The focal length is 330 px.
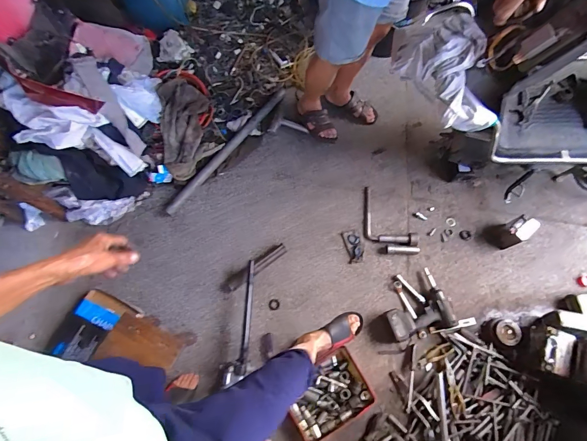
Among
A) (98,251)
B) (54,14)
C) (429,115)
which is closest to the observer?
(98,251)

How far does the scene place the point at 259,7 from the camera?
5.520 ft

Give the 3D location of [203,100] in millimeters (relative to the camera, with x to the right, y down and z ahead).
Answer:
(-395, -524, 1452)

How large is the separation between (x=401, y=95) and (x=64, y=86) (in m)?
1.43

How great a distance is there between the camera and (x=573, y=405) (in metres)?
1.01

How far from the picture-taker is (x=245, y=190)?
1435 mm

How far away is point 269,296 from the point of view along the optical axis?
4.171ft

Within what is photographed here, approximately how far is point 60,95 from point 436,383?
1.62 meters

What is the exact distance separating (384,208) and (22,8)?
150.7cm

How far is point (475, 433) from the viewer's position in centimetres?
107.1

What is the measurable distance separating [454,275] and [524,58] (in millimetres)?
787

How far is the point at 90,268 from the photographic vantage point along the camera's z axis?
0.51 meters

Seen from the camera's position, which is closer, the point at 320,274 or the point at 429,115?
the point at 320,274

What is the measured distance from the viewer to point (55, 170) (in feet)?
3.98

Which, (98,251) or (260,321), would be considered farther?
(260,321)

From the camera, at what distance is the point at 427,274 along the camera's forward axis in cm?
129.2

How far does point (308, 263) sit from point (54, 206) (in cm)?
98.9

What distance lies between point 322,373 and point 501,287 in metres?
0.77

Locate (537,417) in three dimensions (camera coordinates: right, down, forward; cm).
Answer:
(78.3, 63.0, 106.1)

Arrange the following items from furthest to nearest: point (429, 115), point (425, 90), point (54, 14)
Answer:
point (429, 115) → point (54, 14) → point (425, 90)

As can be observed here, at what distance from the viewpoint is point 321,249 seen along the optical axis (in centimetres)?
135.3

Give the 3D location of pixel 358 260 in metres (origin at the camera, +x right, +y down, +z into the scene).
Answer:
(0.260, 0.160, 1.330)
